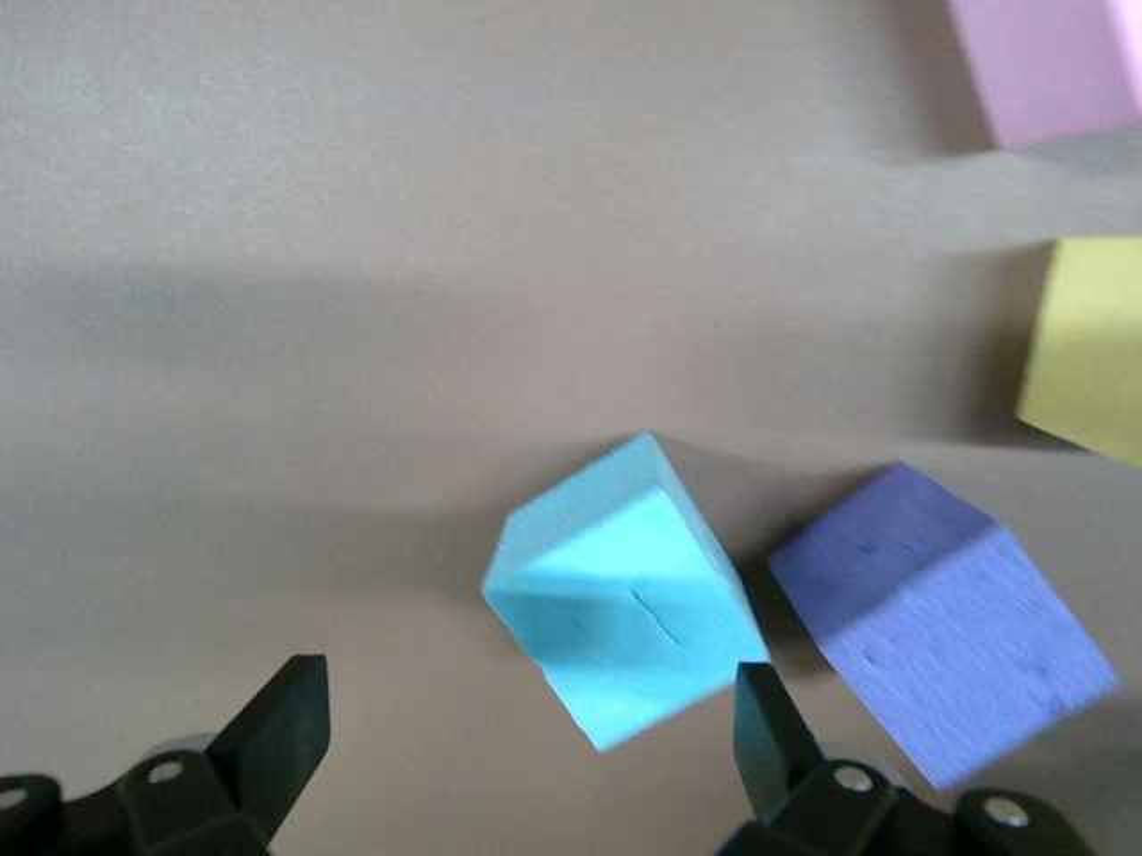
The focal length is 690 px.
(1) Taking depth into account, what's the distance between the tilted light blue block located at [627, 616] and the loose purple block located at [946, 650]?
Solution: 8.8cm
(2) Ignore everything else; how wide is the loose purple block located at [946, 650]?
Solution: 5.8cm
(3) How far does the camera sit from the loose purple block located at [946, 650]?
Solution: 18.7cm
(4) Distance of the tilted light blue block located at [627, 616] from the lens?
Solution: 18.4cm
